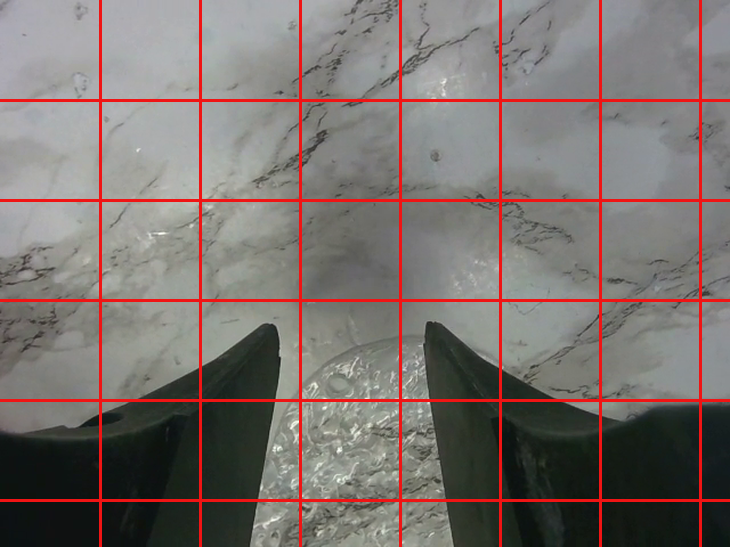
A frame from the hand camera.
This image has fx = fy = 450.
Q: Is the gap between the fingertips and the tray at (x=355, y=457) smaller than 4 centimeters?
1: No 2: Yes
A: 1
